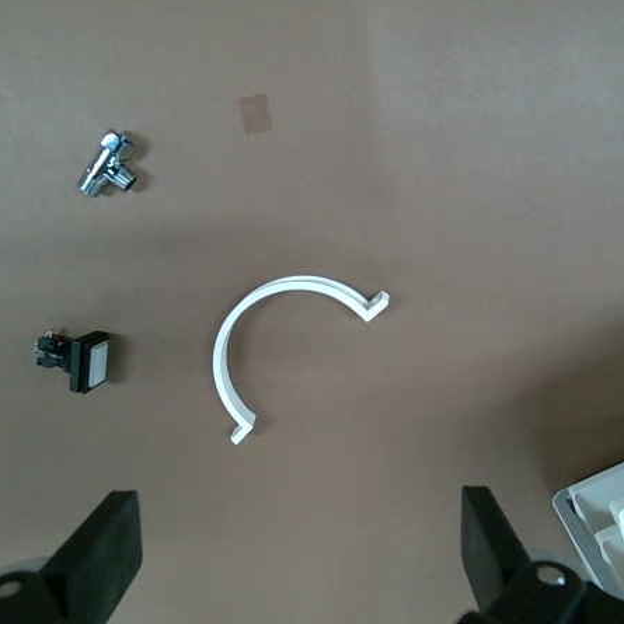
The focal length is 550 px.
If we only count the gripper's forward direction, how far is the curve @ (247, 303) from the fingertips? around 0.321 metres
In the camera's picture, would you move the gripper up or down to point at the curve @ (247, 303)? up
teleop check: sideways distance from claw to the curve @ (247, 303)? 0.070 metres left
